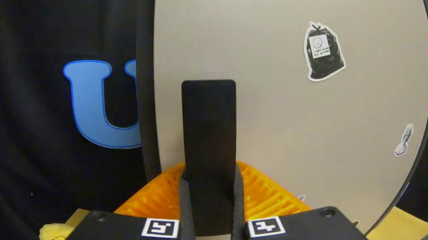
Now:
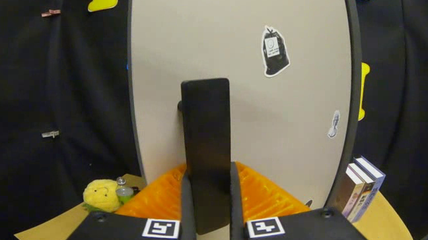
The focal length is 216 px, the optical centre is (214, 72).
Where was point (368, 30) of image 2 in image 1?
hidden
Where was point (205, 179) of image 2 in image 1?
on the gripper
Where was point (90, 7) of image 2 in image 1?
out of view
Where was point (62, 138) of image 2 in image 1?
out of view
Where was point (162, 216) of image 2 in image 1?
on the gripper
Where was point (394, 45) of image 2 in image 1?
hidden
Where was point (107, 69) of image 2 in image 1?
[35, 70]
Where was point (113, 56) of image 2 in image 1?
[44, 52]
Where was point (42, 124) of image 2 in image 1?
out of view
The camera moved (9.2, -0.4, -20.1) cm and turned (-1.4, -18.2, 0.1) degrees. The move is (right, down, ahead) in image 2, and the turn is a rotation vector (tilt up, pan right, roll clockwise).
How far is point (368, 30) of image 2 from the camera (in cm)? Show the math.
Match in image 1: hidden, so can't triangulate
Depth ~ 73.3 cm
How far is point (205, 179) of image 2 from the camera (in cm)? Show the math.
Match in image 1: it moves with the camera, so can't triangulate
Depth ~ 12.0 cm
